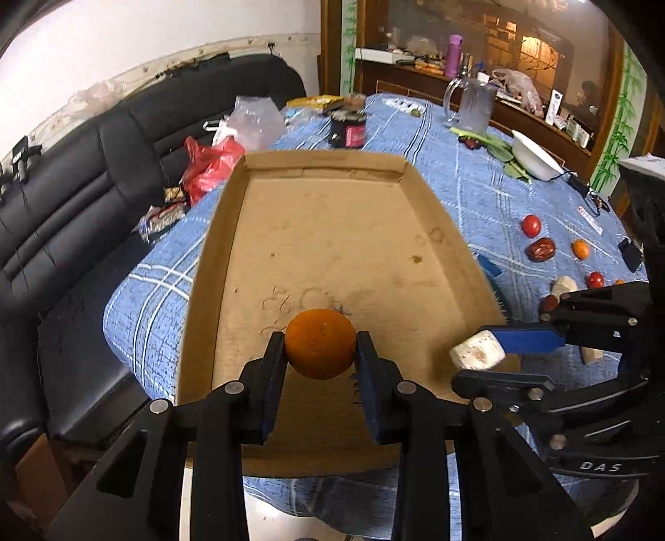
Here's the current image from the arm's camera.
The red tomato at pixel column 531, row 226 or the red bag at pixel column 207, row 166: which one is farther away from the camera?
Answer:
red bag
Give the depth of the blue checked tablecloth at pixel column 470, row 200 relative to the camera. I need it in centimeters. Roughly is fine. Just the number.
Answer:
31
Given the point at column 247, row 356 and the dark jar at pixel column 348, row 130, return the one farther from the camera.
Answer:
dark jar at pixel column 348, row 130
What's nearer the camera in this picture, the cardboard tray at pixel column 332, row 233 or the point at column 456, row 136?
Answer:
cardboard tray at pixel column 332, row 233
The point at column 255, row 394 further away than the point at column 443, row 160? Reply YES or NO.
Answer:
NO.
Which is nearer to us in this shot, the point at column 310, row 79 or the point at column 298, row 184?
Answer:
point at column 298, row 184
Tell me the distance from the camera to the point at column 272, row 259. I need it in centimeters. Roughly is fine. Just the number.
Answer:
21
